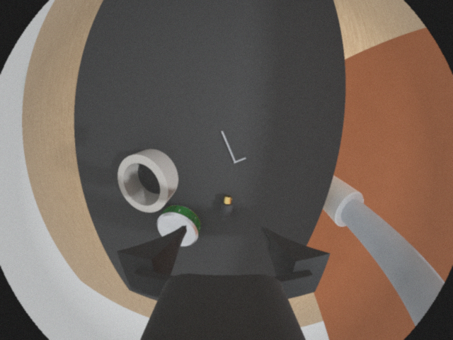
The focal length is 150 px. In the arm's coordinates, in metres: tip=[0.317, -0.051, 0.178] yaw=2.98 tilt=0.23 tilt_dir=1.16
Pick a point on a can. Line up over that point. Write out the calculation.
Can: at (178, 219)
Where the gripper would land: (228, 185)
Offset right in the image ~ -0.087 m
Offset up in the image ~ -0.056 m
Image right, in the arm's axes = (cos(yaw), sin(yaw)) = (cos(2.98), sin(2.98)) = (-0.987, 0.161)
Image up, in the arm's axes = (-sin(yaw), cos(yaw)) = (-0.161, -0.987)
Move = offset right * image right + offset up * image up = -0.087 * (-0.987, 0.161) + (-0.056) * (-0.161, -0.987) = (0.095, 0.041) m
Goal = tip + move = (0.317, -0.051) + (0.095, 0.041) = (0.412, -0.010) m
Length of the move = sqrt(0.095**2 + 0.041**2) = 0.103 m
Lined up to begin with (within 0.02 m)? 0.103 >= 0.02, so no
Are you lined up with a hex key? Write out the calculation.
Hex key: at (230, 150)
Where the gripper would land: (228, 185)
Offset right in the image ~ 0.002 m
Offset up in the image ~ 0.063 m
Image right, in the arm's axes = (cos(yaw), sin(yaw)) = (cos(2.98), sin(2.98)) = (-0.987, 0.161)
Image up, in the arm's axes = (-sin(yaw), cos(yaw)) = (-0.161, -0.987)
Move = offset right * image right + offset up * image up = 0.002 * (-0.987, 0.161) + 0.063 * (-0.161, -0.987) = (-0.012, -0.062) m
Goal = tip + move = (0.317, -0.051) + (-0.012, -0.062) = (0.305, -0.113) m
Length of the move = sqrt((-0.012)**2 + (-0.062)**2) = 0.063 m
Lined up (within 0.02 m)? 0.063 >= 0.02, so no
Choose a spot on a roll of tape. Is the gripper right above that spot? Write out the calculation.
Roll of tape: at (135, 185)
Where the gripper would land: (228, 185)
Offset right in the image ~ -0.177 m
Offset up in the image ~ -0.002 m
Image right, in the arm's axes = (cos(yaw), sin(yaw)) = (cos(2.98), sin(2.98)) = (-0.987, 0.161)
Image up, in the arm's axes = (-sin(yaw), cos(yaw)) = (-0.161, -0.987)
Move = offset right * image right + offset up * image up = -0.177 * (-0.987, 0.161) + (-0.002) * (-0.161, -0.987) = (0.175, -0.027) m
Goal = tip + move = (0.317, -0.051) + (0.175, -0.027) = (0.492, -0.078) m
Length of the move = sqrt(0.175**2 + (-0.027)**2) = 0.177 m
Lined up (within 0.02 m)? 0.177 >= 0.02, so no
